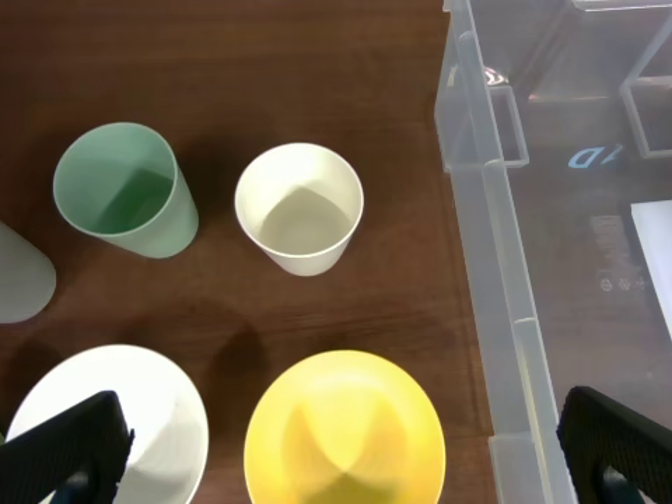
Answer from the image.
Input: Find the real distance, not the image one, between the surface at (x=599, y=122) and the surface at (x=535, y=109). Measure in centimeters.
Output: 6 centimeters
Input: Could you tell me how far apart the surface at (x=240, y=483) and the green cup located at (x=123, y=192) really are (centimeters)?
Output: 22 centimeters
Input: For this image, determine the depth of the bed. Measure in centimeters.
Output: Can't see any bed
